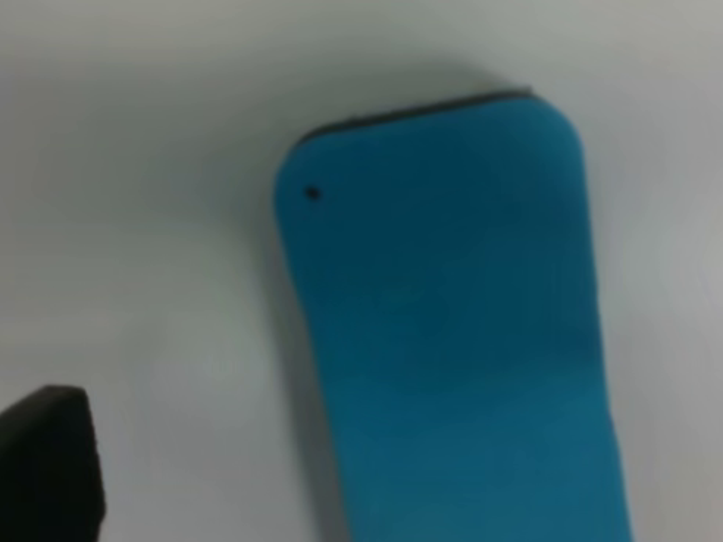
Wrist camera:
Report the depth value at the eraser at (457, 348). (in inches)
6.2 in.

How far are the point at (631, 348) and the eraser at (457, 348) from each other? (in inches)
1.3 in.

How far away from the viewer does the point at (631, 348) sit? (in inches)
6.4 in.

How far is the point at (637, 387) from where the picture was taken? (in inches)
6.4 in.

Guess how far the point at (275, 362) is from the lens. (in inches)
6.4 in.

Does the point at (685, 376) sit beyond the 16 in mark from the camera? Return a boolean.
False

How far away does the point at (440, 307) sit from the point where this was shot? (in inches)
6.1 in.

For this image, determine the depth of the point at (119, 34). (in inches)
5.8 in.

